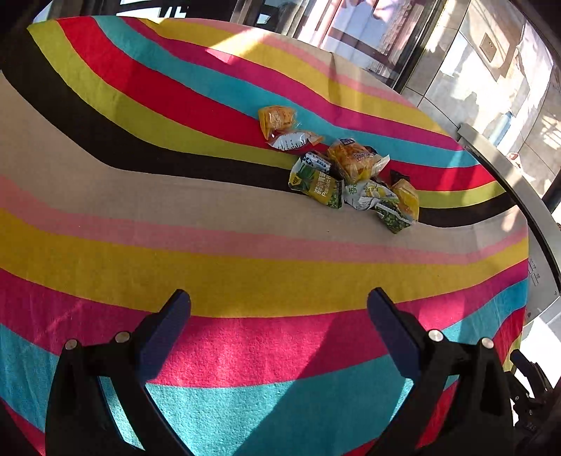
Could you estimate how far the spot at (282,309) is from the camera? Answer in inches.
5.4 inches or so.
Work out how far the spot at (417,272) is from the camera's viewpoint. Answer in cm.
Roughly 21.2 centimeters from the viewpoint.
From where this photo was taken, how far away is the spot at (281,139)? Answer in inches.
10.7 inches or so.
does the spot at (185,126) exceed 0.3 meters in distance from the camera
No.
